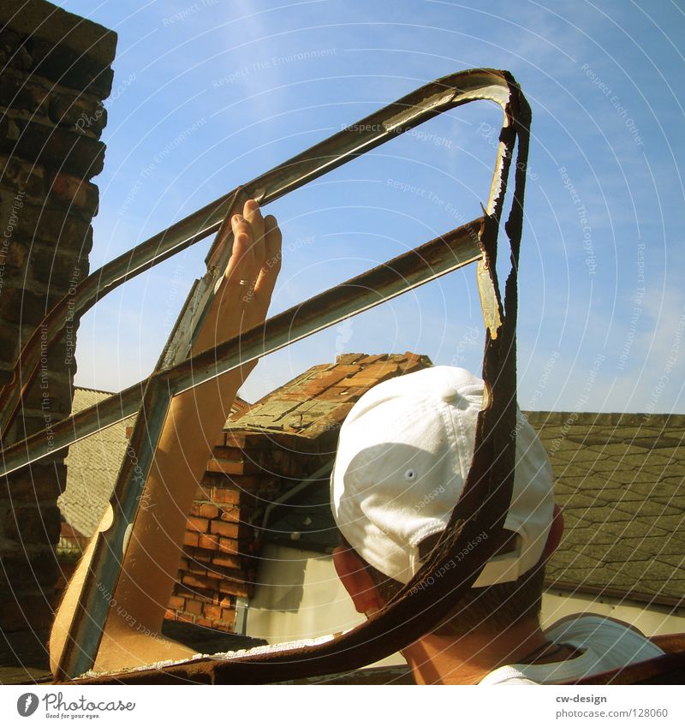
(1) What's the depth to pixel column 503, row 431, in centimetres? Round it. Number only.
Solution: 76
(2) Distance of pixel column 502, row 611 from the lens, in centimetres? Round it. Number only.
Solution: 89
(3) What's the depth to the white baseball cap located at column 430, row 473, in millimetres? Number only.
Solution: 861
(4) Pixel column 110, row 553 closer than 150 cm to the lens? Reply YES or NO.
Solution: YES
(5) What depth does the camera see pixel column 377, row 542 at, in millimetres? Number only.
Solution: 888
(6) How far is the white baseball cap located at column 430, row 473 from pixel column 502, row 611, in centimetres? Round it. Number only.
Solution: 14
